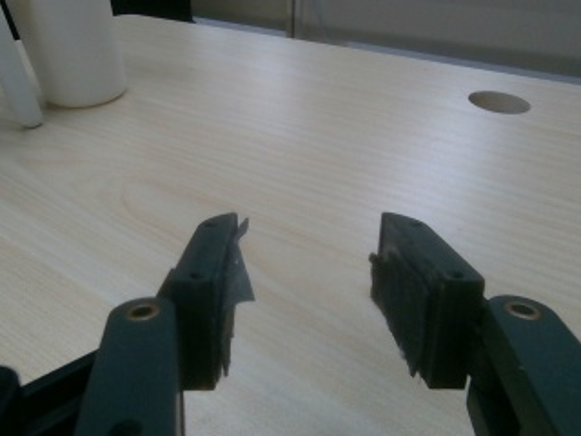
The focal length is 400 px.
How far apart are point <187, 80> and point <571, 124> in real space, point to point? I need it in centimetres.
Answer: 33.0 cm
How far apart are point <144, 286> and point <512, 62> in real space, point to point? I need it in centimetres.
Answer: 158.2 cm
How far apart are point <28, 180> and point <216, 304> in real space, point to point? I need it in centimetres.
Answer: 22.8 cm
